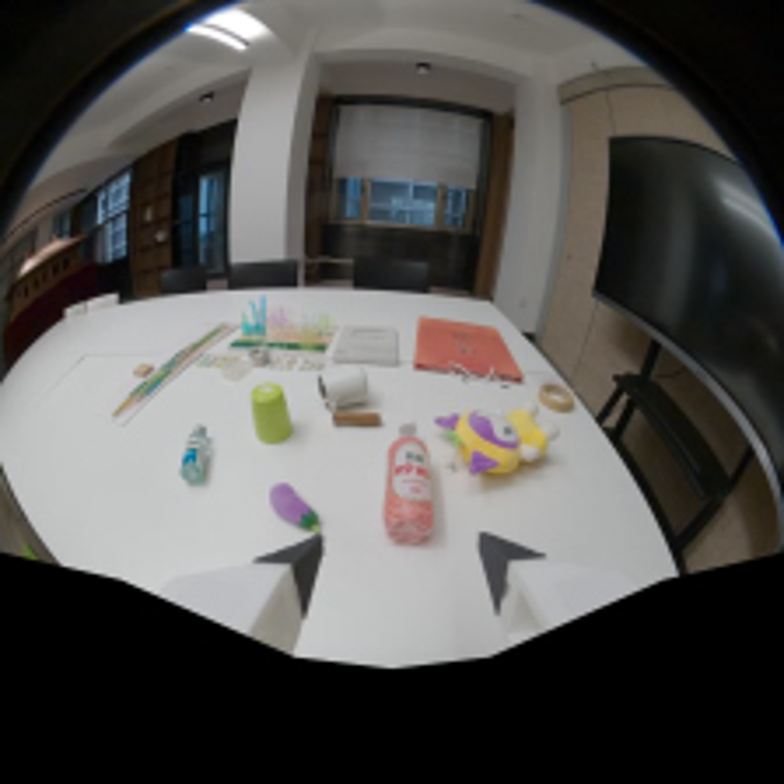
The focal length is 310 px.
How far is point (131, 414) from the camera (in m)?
0.514
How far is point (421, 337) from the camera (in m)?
0.917
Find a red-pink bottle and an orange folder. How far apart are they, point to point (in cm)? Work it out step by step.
Red-pink bottle: at (411, 484), depth: about 38.2 cm
Orange folder: at (467, 348), depth: about 88.6 cm
Difference in the image plane: about 32.2 cm
Depth difference = 88.6 - 38.2 = 50.4 cm
Total distance = sqrt(difference in the image plane^2 + depth difference^2) = sqrt(32.2^2 + 50.4^2) = 59.8 cm
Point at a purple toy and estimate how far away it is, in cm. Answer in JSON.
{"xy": [292, 505], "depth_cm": 37.2}
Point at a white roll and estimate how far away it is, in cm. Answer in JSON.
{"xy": [344, 386], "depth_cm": 57.6}
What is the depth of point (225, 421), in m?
0.548
